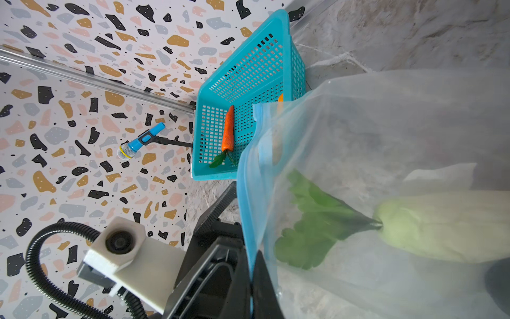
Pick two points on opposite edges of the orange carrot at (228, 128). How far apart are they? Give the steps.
Actual span: about 12.8 cm
Opposite edges: (227, 150), (230, 108)
Span in pixels = sqrt((230 - 227)^2 + (150 - 108)^2) = 42 px
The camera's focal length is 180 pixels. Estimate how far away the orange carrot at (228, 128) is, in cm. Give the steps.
Distance = focal length * actual span / span in pixels = 180 * 12.8 / 42 = 54.9 cm
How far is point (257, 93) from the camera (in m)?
0.48
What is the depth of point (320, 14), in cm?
35.4
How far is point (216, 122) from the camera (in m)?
0.55
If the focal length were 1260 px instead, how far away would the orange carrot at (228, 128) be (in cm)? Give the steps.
Distance = focal length * actual span / span in pixels = 1260 * 12.8 / 42 = 384.0 cm
